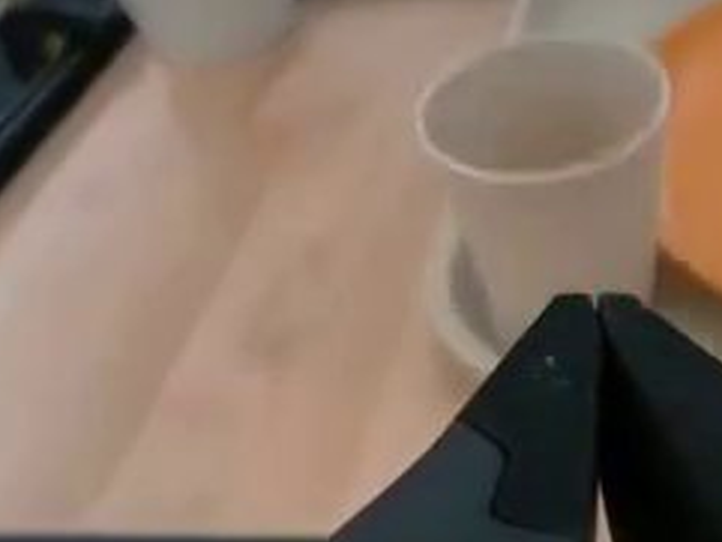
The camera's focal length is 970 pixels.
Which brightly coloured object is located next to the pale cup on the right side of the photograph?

An orange object.

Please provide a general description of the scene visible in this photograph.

The photograph shows a light wooden surface viewed from above, with a pale, empty-looking cup on the right and part of another pale object at the top. An orange object is partly visible at the right edge, and a dark object occupies the upper left corner. The black tips of a gripper extend into the view from the lower right.

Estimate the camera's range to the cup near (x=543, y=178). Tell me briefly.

The cup near (x=543, y=178) has a depth from the camera of 11.0 inches.

